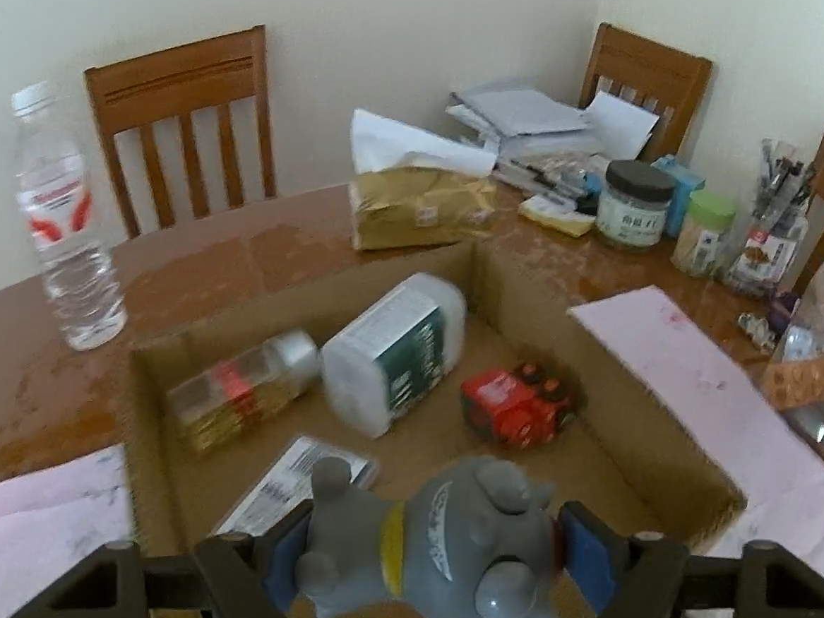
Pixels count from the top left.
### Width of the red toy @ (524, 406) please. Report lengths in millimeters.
60 millimeters.

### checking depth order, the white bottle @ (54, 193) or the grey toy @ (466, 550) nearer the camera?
The grey toy.

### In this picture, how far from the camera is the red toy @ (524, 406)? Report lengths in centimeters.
28.7 centimeters.

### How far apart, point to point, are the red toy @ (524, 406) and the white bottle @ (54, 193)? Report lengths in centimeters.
35.1 centimeters.

